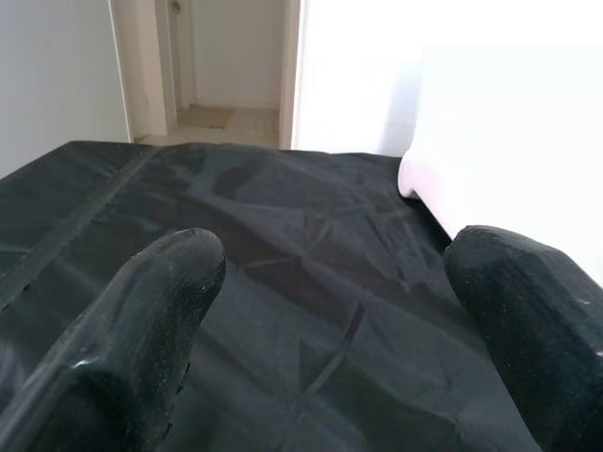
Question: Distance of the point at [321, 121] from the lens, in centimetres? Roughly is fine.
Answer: I'd estimate 53 centimetres.

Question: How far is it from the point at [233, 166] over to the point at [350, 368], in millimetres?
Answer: approx 291 millimetres

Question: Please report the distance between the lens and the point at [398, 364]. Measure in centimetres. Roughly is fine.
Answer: Estimated at 22 centimetres.

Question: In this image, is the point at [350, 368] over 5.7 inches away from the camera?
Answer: yes

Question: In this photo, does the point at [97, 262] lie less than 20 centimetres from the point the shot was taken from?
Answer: no

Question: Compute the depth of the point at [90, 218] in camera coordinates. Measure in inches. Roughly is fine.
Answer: It's about 13 inches away.

